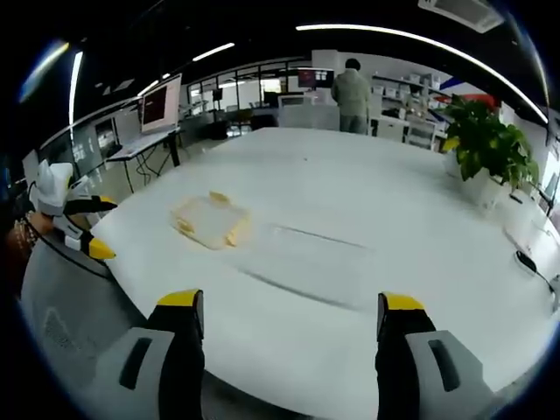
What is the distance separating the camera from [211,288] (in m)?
0.219

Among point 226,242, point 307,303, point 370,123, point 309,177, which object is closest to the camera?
point 307,303

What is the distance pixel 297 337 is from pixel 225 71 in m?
5.493

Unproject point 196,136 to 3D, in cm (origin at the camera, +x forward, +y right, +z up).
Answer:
(394.8, -225.5, 192.4)

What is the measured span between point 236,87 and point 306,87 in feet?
7.268

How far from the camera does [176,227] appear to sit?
326 mm

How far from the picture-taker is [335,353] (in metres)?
0.147

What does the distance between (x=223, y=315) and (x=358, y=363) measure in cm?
16.2

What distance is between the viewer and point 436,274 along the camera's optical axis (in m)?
0.208

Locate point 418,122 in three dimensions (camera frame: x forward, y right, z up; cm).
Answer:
(198.5, 195.1, 135.0)

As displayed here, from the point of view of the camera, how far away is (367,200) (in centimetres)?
38.1

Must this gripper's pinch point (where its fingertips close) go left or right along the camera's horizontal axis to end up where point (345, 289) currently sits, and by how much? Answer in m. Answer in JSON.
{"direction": "right", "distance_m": 0.063}

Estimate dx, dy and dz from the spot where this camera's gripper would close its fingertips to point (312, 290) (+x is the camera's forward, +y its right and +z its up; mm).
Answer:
(89, 21, -41)

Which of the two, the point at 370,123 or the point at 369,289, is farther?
the point at 370,123

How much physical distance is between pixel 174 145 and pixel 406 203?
0.996 meters

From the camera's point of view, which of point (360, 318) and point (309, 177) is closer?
point (360, 318)

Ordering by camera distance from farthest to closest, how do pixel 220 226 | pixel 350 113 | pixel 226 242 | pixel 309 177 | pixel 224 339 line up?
1. pixel 350 113
2. pixel 309 177
3. pixel 220 226
4. pixel 226 242
5. pixel 224 339

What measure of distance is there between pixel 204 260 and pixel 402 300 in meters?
0.263

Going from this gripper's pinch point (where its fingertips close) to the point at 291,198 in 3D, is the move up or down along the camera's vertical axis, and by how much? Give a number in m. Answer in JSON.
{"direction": "up", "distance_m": 0.087}

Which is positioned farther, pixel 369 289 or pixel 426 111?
pixel 426 111

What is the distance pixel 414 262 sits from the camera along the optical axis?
0.234 meters

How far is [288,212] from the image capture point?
1.169 ft

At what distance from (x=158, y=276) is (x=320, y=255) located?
255 millimetres

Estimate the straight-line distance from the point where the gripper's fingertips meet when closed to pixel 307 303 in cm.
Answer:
9.2

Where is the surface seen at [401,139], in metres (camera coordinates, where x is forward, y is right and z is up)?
(2.241, 1.713, 1.104)

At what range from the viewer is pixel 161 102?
57.7 centimetres

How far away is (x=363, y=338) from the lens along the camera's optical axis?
0.157 metres
